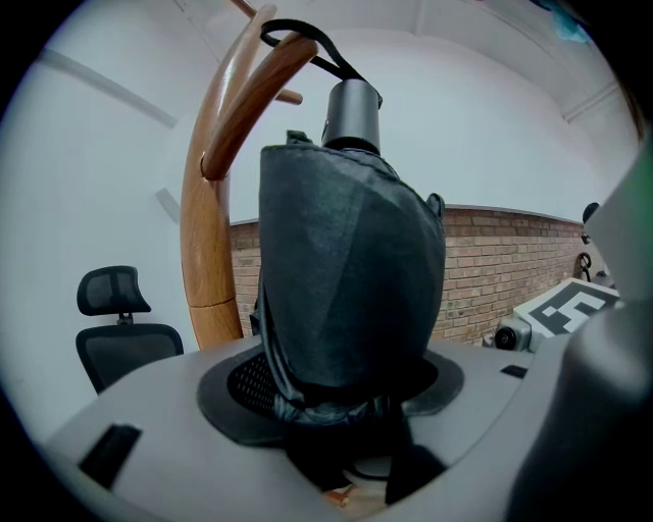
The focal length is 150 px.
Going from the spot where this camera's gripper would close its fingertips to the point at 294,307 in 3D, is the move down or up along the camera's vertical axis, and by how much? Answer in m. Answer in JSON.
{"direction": "up", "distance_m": 0.033}

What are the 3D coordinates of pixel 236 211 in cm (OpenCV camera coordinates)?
(-44.3, -23.2, 67.4)

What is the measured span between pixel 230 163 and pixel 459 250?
37.65 inches

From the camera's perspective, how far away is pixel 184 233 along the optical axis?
69 mm

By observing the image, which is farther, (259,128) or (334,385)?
(259,128)

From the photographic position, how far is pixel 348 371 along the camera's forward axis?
61mm

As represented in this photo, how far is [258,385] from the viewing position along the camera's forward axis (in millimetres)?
69

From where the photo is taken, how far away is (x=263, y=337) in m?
0.075

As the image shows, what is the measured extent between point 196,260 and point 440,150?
901 mm

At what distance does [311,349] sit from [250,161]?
866 mm

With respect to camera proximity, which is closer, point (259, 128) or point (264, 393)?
point (264, 393)

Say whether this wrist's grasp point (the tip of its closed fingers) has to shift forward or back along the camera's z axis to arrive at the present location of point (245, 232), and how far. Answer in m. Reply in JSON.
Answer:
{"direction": "forward", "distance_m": 0.708}

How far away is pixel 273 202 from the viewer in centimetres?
5.8

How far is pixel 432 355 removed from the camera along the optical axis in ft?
0.208

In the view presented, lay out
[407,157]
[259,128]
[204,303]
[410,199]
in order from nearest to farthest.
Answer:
[410,199], [204,303], [407,157], [259,128]

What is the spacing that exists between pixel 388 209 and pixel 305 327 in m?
0.056

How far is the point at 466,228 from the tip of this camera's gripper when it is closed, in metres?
0.936

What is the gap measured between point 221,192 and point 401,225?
98 millimetres

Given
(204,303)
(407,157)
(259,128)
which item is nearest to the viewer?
(204,303)

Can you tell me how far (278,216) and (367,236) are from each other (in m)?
0.035

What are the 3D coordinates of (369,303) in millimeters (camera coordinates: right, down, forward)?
(16, 16, 54)

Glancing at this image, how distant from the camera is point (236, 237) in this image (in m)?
0.829

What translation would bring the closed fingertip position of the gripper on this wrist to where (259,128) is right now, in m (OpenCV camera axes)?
(-0.357, -0.733, 0.512)

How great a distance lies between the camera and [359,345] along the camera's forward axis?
0.189ft

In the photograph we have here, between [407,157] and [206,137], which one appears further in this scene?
[407,157]

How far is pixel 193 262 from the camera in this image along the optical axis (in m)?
0.071

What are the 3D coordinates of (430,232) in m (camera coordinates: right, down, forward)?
(0.043, -0.011, 0.056)
